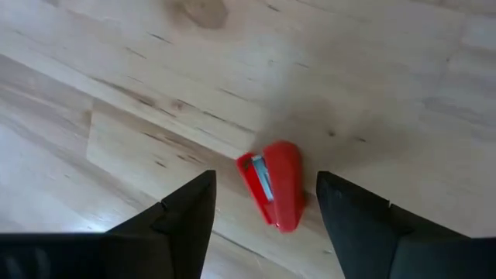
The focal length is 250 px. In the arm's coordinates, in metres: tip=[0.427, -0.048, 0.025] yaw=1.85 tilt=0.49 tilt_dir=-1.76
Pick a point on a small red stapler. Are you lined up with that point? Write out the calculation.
Small red stapler: pixel (273, 186)
Where the gripper would land: (272, 185)
Gap right in the picture ≈ 0.001 m
Gap up in the picture ≈ 0.001 m
Picture right, in the arm's axes = (cos(yaw), sin(yaw)) = (cos(1.85), sin(1.85)) = (-0.276, 0.961)
Picture up, in the arm's axes = (-sin(yaw), cos(yaw)) = (-0.961, -0.276)
Move = gap right * picture right + gap up * picture up = 0.001 * (-0.276, 0.961) + 0.001 * (-0.961, -0.276) = (-0.001, 0.001) m
New position = tip + move = (0.427, -0.048) + (-0.001, 0.001) = (0.426, -0.047) m
Distance to move = sqrt((-0.001)^2 + 0.001^2) = 0.001 m
Lined up (within 0.02 m)? 0.001 < 0.02, so yes
